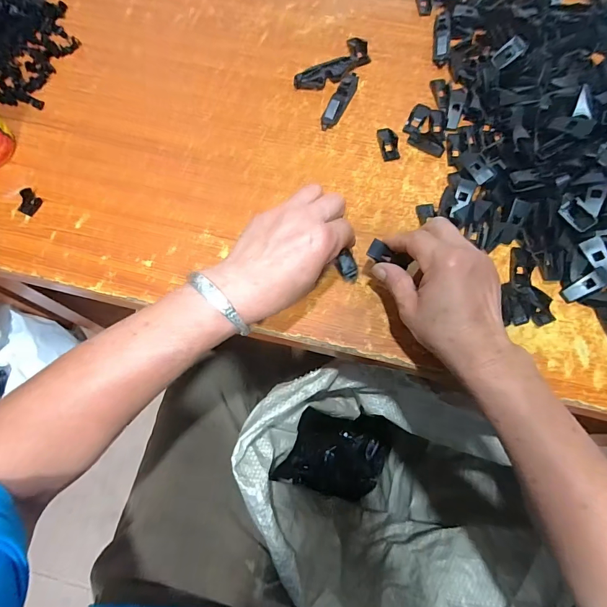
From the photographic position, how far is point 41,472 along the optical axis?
0.239 metres

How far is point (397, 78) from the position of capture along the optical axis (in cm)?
46.6

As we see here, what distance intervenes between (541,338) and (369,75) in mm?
356

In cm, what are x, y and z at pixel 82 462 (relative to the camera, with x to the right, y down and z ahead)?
(-15.9, 11.4, 26.0)

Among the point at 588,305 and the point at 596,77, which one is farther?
the point at 596,77

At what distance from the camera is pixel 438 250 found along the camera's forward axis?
0.286 m

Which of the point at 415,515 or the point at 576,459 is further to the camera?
the point at 415,515

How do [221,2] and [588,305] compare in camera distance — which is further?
[221,2]

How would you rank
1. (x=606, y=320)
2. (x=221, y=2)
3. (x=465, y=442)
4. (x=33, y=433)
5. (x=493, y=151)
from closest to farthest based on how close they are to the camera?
1. (x=33, y=433)
2. (x=606, y=320)
3. (x=493, y=151)
4. (x=465, y=442)
5. (x=221, y=2)

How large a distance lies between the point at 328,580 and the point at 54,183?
0.537m

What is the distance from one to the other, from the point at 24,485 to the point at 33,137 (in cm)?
38.9

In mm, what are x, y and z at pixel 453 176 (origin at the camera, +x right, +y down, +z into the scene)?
(160, -135, 412)

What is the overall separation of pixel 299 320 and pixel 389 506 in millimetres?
520

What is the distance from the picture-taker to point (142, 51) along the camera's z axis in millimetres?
479

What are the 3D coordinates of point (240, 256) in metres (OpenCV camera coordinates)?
(-0.049, -0.035, 0.290)

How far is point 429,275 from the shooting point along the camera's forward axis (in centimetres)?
28.6

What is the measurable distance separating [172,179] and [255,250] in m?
0.189

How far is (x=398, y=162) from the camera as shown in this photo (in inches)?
16.69

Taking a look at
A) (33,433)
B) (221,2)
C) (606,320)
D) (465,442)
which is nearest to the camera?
(33,433)

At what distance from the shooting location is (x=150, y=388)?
268 millimetres

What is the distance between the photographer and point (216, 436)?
43.2 cm

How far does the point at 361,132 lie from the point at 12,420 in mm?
423

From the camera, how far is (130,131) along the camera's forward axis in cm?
43.8
